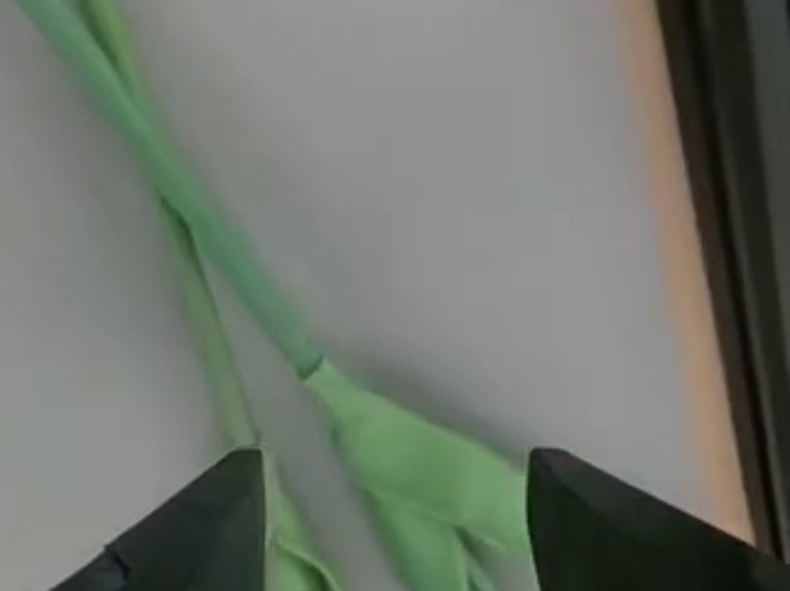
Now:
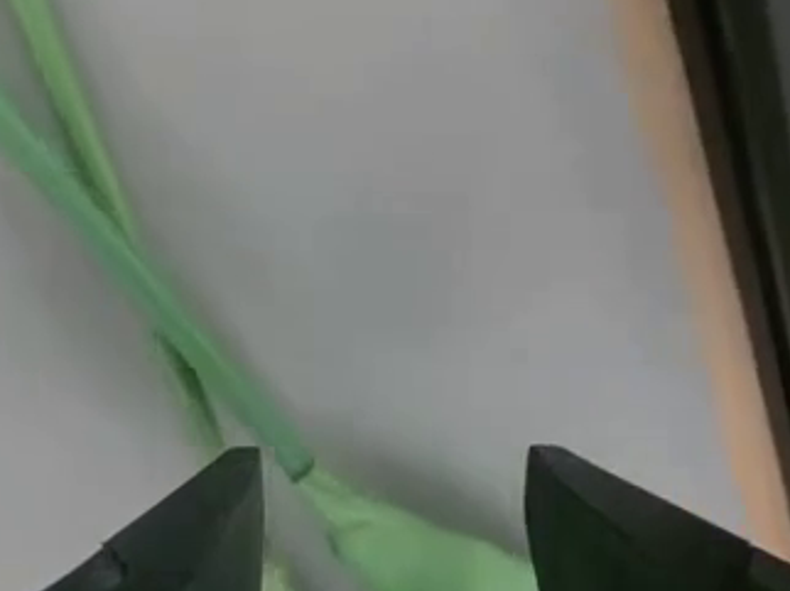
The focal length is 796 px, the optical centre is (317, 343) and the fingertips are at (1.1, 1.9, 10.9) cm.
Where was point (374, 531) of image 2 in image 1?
[374, 425]
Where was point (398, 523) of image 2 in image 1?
[397, 418]
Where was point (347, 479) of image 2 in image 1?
[352, 375]
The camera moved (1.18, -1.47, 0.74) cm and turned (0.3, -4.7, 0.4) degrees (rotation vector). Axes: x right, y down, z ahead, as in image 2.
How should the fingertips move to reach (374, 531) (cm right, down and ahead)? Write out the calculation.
Match in image 1: (374, 425)
Lens distortion: small
Without the rotation = (374, 425) rotated by (-0.3, 4.7, -0.4) degrees = (441, 429)
Parallax in y = 429 - 531 = -102 px
Pixels from centre = 429 - 343 = 86 px
Depth = (focal length · move down - pixels from centre · move ahead) / parallax = (796 · (-1.47) - 86 · 0.74) / (-102) = (-1170.12 - 63.64) / (-102) = -1233.76 / (-102) = 12.1 cm
Right of the camera = (x - centre x) · depth / focal length = (374 - 317) · 12.1 / 796 = 0.9 cm
Down from the camera = (y - centre y) · depth / focal length = (531 - 343) · 12.1 / 796 = 2.9 cm
Offset = (right, down, depth) - fingertips = (0.9, 2.9, 12.1) - (1.1, 1.9, 10.9) = (-0.2, 1.0, 1.2) cm
Between the fingers? maybe
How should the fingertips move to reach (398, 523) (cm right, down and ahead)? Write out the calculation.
Match in image 1: (397, 418)
Lens distortion: small
Without the rotation = (397, 418) rotated by (-0.3, 4.7, -0.4) degrees = (464, 422)
Parallax in y = 422 - 523 = -101 px
Pixels from centre = 422 - 343 = 79 px
Depth = (focal length · move down - pixels from centre · move ahead) / parallax = (796 · (-1.47) - 79 · 0.74) / (-101) = (-1170.12 - 58.46) / (-101) = -1228.58 / (-101) = 12.2 cm
Right of the camera = (x - centre x) · depth / focal length = (398 - 317) · 12.2 / 796 = 1.2 cm
Down from the camera = (y - centre y) · depth / focal length = (523 - 343) · 12.2 / 796 = 2.8 cm
Offset = (right, down, depth) - fingertips = (1.2, 2.8, 12.2) - (1.1, 1.9, 10.9) = (0.1, 0.9, 1.3) cm
Between the fingers? maybe
